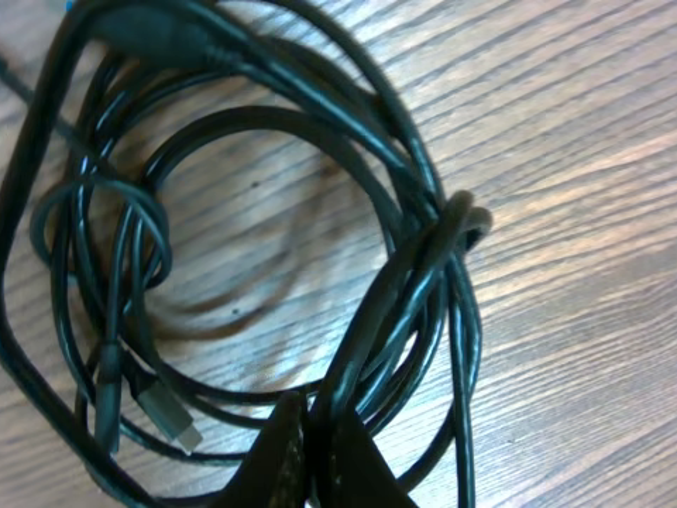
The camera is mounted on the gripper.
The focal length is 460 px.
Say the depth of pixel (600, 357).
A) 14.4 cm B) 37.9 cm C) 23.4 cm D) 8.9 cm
C)
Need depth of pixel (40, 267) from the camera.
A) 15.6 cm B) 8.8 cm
A)
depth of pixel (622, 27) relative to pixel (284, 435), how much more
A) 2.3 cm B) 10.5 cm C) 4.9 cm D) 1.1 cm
B)
